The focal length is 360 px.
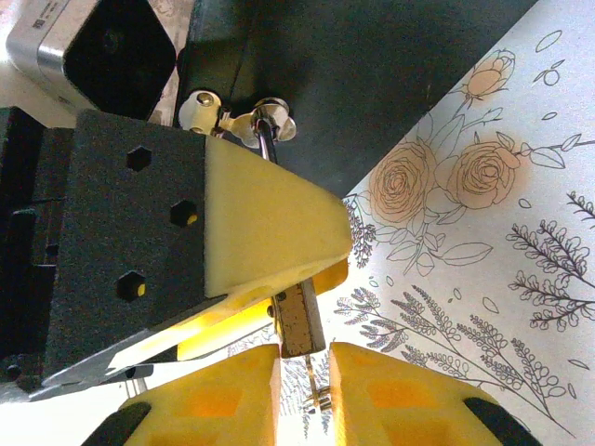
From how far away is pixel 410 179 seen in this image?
166 mm

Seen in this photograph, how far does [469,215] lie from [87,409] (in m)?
0.757

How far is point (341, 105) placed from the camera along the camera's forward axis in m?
0.137

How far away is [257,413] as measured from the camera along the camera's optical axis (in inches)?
2.38

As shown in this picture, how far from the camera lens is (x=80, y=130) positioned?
0.082 m

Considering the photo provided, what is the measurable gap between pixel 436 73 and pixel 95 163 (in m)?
0.128

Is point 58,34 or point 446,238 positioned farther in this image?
point 446,238

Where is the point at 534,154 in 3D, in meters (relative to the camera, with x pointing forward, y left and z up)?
(0.122, -0.080, 0.023)

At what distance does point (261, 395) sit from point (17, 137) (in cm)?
8.3

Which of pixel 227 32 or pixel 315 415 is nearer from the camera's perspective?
pixel 227 32

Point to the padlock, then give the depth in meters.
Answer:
(299, 321), 0.088 meters

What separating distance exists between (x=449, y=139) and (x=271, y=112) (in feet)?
0.250

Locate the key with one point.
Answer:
(316, 390)

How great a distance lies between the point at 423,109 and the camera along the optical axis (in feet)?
0.526

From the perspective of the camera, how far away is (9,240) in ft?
0.267

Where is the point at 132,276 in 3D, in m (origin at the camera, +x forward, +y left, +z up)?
(0.071, 0.033, -0.011)

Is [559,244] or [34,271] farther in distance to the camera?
[559,244]

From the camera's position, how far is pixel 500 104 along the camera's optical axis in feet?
0.443

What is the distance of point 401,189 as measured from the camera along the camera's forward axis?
0.170 metres
